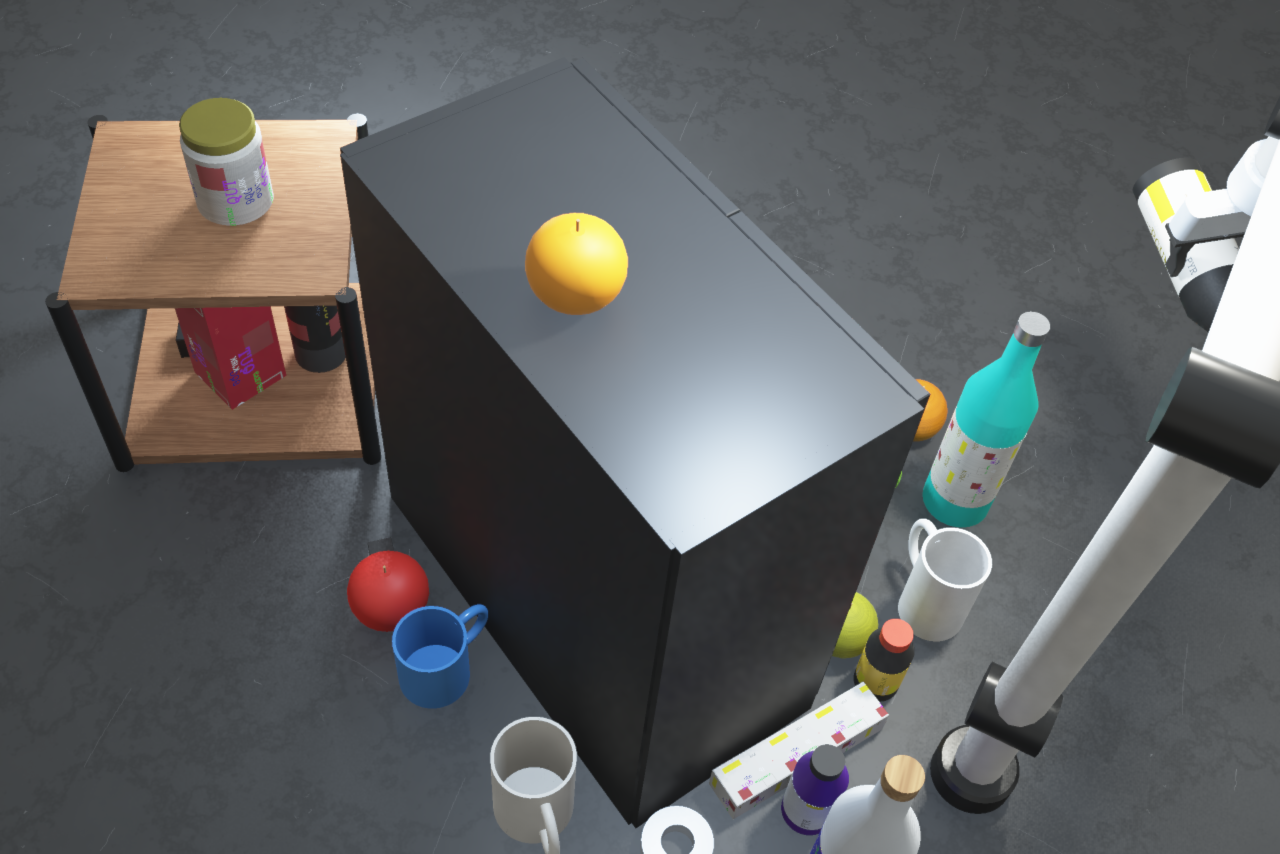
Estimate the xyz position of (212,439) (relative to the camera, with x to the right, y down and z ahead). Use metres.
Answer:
(-0.471, 0.014, 1.510)

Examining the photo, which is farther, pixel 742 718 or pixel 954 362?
pixel 954 362

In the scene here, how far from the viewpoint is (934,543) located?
55.01 inches

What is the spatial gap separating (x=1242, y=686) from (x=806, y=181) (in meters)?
0.833

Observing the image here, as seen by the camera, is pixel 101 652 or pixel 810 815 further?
pixel 101 652

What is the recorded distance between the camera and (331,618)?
140.4 cm

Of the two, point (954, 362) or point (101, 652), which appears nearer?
point (101, 652)

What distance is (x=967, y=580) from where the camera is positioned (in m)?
1.425

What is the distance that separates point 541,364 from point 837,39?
4.017 ft

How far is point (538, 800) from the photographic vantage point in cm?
119.4

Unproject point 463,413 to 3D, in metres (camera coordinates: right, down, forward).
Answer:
(-0.147, -0.011, 1.138)

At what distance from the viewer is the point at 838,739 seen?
1.322m

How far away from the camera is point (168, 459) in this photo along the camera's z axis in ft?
4.918

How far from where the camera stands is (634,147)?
3.694ft

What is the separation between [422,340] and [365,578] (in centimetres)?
31.9

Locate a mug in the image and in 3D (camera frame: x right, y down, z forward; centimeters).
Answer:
[533,771], at (-10.2, 33.1, 131.5)

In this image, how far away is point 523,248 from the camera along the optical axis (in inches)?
41.34

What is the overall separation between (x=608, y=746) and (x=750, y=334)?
43.1cm

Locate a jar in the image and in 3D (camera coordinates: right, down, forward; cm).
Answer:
[225, 161], at (-38.9, -24.9, 128.4)
